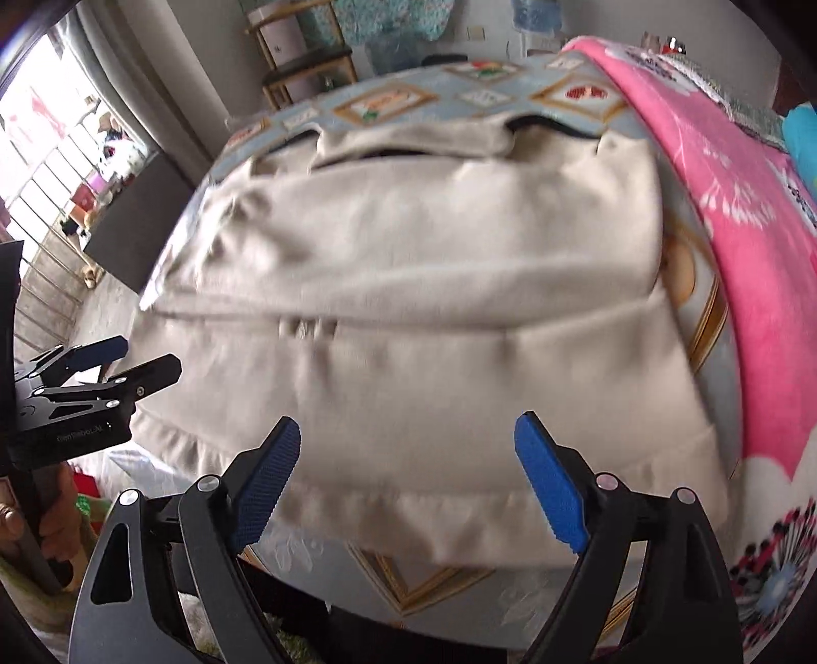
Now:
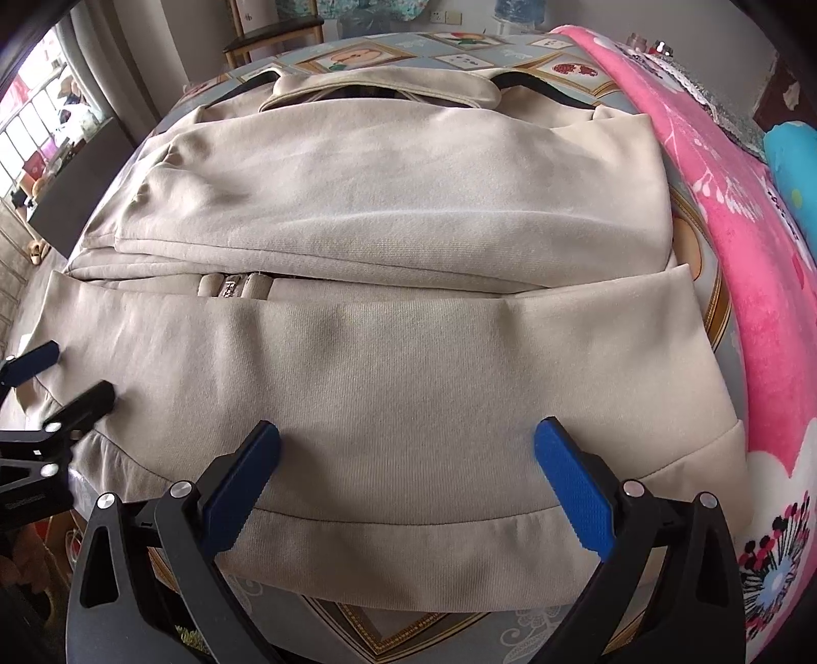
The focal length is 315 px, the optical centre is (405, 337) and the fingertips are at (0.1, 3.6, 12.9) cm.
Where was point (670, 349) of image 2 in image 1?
[645, 367]
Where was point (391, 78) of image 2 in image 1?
[417, 137]
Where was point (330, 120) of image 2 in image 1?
[370, 180]
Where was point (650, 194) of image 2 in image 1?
[642, 228]
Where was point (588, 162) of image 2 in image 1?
[588, 200]
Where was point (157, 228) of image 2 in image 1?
[237, 281]
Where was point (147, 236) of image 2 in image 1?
[229, 287]
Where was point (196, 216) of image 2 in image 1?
[272, 273]
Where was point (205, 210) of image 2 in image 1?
[278, 268]
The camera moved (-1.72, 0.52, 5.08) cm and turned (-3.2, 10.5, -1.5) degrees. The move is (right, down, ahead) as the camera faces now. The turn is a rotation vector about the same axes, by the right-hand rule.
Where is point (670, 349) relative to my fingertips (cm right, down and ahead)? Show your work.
In image 1: (645, 367)
Lens distortion: too large to triangulate
Estimated depth ≈ 10.3 cm
Right of the camera ≈ 11.8 cm
Down from the camera ≈ 0.5 cm
Offset = (right, down, depth) − fingertips = (11.8, 0.5, 10.3) − (0.1, 3.6, 12.9) = (11.7, -3.1, -2.6) cm
Is that point where the fingertips would close? no
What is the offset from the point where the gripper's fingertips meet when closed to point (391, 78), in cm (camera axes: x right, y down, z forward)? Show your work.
In image 1: (417, 137)
Lens distortion: too large to triangulate
Estimated depth ≈ 18.2 cm
Right of the camera ≈ -1.1 cm
Down from the camera ≈ -20.1 cm
Offset = (right, down, depth) − fingertips = (-1.1, -20.1, 18.2) − (0.1, 3.6, 12.9) = (-1.2, -23.7, 5.3) cm
Is that point where the fingertips would close? no
